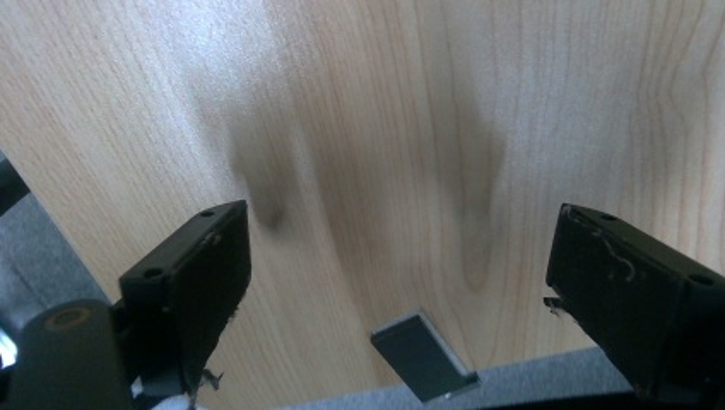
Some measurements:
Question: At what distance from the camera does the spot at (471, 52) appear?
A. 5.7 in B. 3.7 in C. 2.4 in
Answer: B

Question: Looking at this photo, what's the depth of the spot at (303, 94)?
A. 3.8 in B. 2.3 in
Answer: A

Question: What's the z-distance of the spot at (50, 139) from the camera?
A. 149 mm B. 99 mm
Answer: B

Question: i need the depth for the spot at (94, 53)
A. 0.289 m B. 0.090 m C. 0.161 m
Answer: B

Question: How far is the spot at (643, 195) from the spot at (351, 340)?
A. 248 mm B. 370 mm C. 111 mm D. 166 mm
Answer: C

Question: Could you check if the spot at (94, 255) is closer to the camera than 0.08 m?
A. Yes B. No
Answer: B

